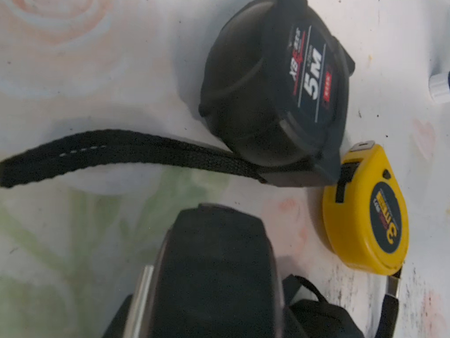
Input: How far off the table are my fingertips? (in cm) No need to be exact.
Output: Approx. 3 centimetres
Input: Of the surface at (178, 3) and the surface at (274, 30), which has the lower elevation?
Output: The surface at (178, 3)
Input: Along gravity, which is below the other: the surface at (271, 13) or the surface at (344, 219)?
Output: The surface at (344, 219)
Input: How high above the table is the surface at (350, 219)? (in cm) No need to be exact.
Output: Approx. 2 centimetres
